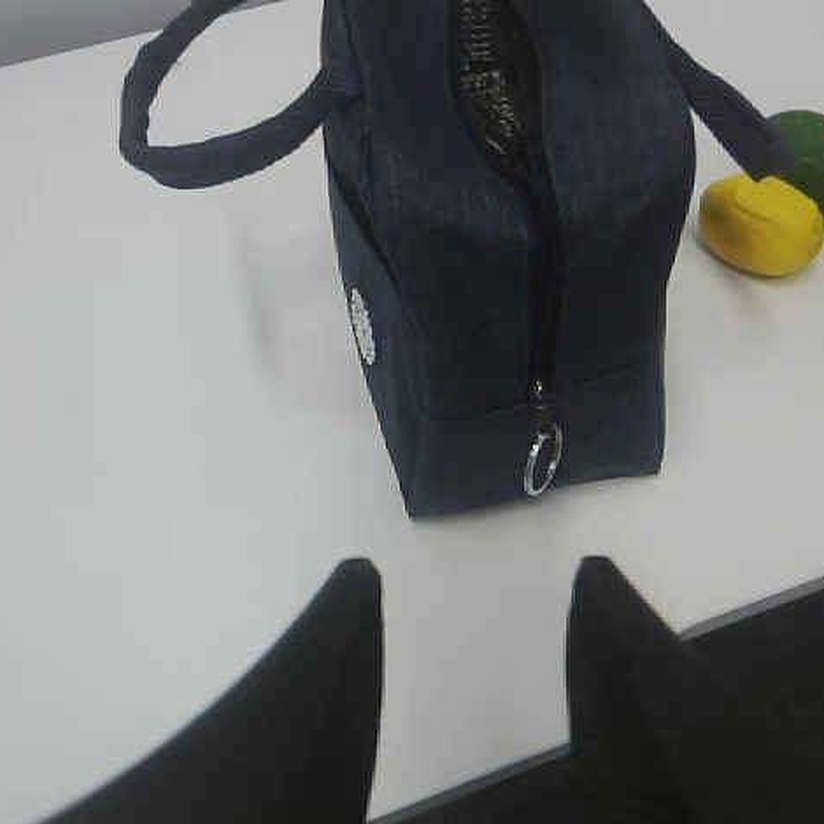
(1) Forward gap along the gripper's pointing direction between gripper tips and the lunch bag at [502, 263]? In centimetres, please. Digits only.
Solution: 15.3
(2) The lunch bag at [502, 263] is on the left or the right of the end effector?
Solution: right
